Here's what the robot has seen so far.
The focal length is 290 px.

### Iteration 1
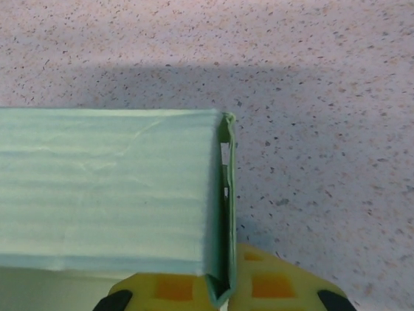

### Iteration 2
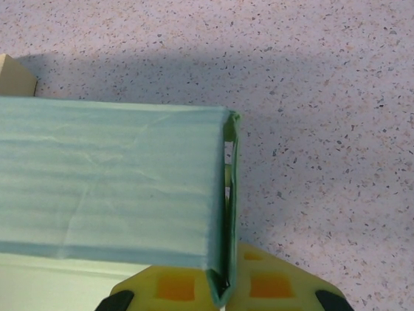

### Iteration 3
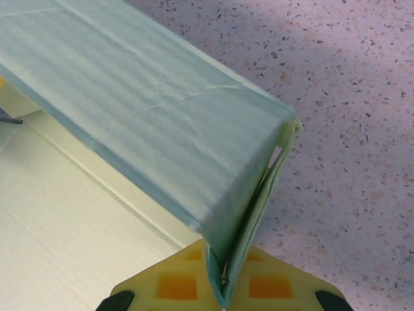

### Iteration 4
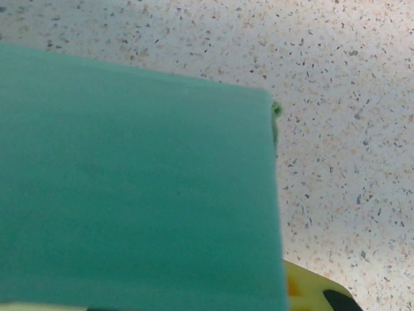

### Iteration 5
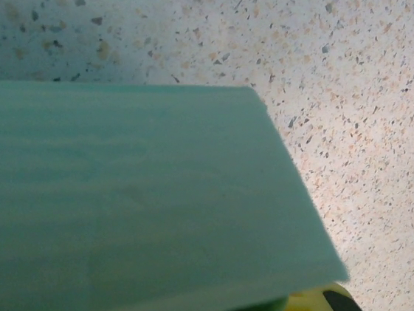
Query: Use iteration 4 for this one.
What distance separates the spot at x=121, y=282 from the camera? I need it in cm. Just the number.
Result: 6.1
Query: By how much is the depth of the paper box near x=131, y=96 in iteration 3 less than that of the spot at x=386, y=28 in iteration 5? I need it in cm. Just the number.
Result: 6.8
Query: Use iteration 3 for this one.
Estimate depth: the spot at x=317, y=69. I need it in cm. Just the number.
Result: 16.8
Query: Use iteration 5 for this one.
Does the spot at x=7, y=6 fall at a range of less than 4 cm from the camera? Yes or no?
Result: no
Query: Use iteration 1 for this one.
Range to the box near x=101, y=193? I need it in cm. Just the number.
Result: 7.0
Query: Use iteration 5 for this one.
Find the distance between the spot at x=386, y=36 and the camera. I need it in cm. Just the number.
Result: 14.3
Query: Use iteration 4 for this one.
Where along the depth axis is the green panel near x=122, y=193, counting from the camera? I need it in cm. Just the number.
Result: 7.3
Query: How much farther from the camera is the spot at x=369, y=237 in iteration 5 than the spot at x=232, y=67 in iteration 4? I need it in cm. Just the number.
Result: 3.6
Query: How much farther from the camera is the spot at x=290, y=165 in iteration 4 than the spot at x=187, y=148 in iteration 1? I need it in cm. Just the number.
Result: 9.2
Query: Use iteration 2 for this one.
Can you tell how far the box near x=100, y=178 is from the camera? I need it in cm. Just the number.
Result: 7.1
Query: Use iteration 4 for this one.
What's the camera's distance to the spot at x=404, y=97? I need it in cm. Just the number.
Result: 19.0
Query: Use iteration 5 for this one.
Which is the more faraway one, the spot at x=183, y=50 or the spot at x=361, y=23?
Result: spot at x=361, y=23
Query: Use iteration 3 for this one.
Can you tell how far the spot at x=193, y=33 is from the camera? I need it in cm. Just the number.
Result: 18.4
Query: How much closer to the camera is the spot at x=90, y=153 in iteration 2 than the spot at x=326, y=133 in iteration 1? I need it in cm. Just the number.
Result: 10.0
